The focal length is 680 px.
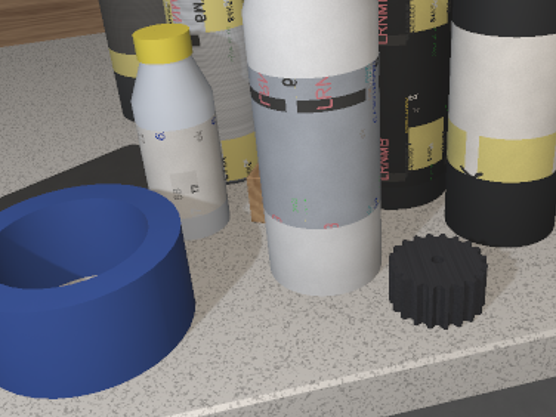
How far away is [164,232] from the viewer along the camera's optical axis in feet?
1.041

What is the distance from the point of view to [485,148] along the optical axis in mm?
341

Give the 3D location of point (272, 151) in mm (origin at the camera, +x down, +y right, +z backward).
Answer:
(-26, -2, -312)

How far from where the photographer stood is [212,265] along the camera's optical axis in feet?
1.232

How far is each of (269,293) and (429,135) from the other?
130 mm

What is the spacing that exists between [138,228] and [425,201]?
0.171 m

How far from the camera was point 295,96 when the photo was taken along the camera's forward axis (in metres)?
0.291

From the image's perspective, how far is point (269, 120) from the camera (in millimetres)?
304

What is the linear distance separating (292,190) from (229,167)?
0.134 meters

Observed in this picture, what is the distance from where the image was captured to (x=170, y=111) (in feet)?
1.175

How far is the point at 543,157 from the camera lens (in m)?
0.340

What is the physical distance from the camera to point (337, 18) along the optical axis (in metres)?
0.274

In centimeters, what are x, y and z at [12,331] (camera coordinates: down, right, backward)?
(5.1, -10.9, -28.1)

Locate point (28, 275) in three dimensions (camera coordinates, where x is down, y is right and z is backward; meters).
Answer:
(0.035, -0.129, -0.354)

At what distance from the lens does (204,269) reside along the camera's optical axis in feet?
1.222
